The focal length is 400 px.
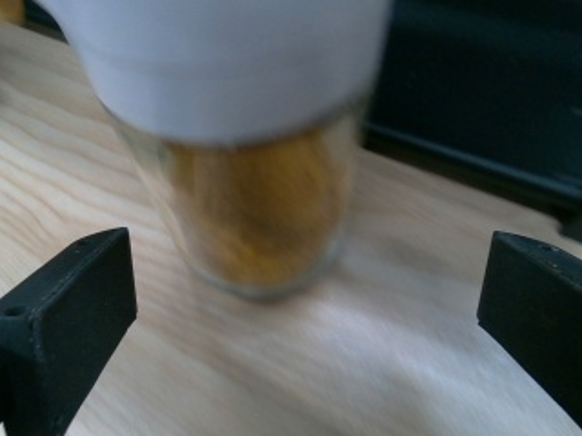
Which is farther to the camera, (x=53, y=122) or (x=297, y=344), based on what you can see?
(x=53, y=122)

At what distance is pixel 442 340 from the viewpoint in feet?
0.385

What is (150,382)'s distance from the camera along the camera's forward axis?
4.28 inches

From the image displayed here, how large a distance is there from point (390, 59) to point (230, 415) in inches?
6.01

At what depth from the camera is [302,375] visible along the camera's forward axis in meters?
0.111

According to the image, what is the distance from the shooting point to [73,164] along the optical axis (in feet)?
0.498

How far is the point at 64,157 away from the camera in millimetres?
154

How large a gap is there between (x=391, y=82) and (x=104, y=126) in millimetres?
122

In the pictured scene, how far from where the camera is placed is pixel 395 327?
11.9 centimetres

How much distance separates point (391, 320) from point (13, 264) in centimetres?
12.4

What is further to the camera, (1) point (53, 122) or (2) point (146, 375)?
(1) point (53, 122)

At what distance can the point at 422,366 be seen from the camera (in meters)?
0.113

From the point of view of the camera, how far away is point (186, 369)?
4.37 inches

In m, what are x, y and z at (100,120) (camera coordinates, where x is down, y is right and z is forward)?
(-0.042, -0.082, 0.165)

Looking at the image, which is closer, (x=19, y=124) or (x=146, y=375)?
(x=146, y=375)

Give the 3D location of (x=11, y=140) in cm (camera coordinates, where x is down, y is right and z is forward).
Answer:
(-3.3, -11.8, 16.0)

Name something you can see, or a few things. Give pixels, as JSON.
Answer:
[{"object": "jar", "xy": [259, 209]}]

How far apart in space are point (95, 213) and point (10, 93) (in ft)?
0.302
